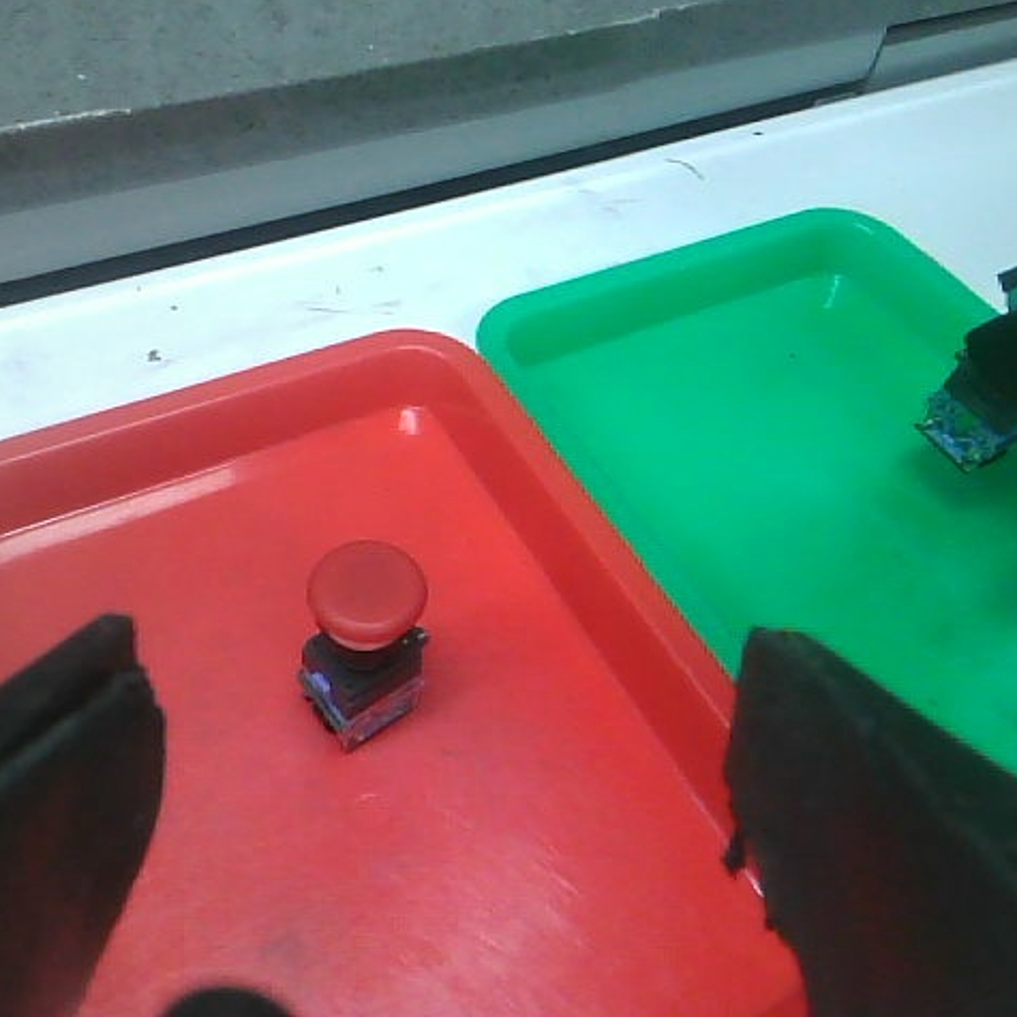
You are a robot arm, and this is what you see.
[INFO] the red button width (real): 4cm
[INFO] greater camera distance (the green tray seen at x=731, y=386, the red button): the green tray
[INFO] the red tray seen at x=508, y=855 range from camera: 35cm
